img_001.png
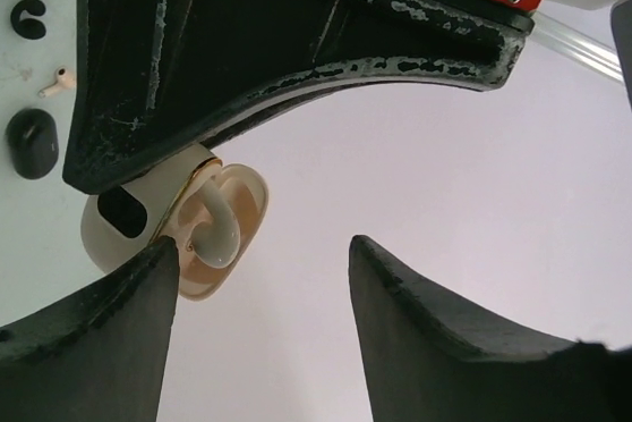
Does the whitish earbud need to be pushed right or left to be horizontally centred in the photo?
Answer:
right
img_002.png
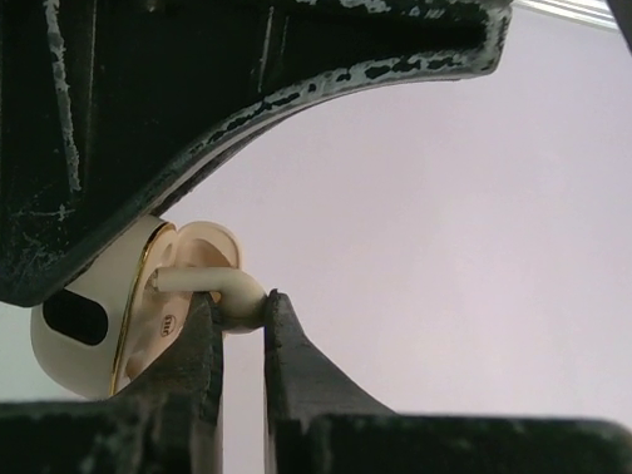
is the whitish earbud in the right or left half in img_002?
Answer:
left
